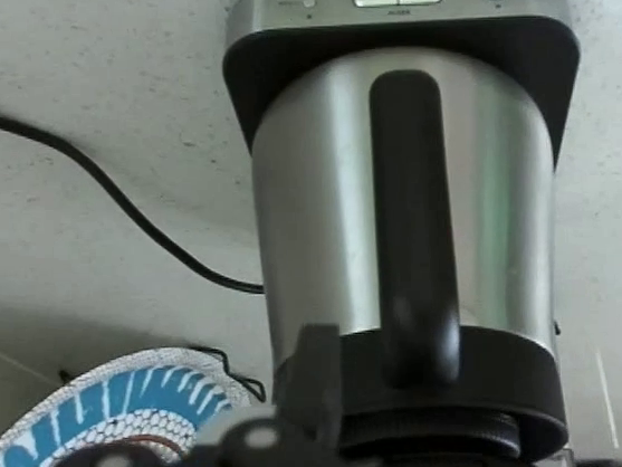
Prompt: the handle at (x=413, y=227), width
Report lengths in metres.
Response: Somewhere near 0.027 m.

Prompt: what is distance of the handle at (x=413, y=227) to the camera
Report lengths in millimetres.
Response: Roughly 292 mm from the viewpoint.

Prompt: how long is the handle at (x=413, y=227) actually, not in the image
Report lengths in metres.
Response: I'd guess 0.119 m.

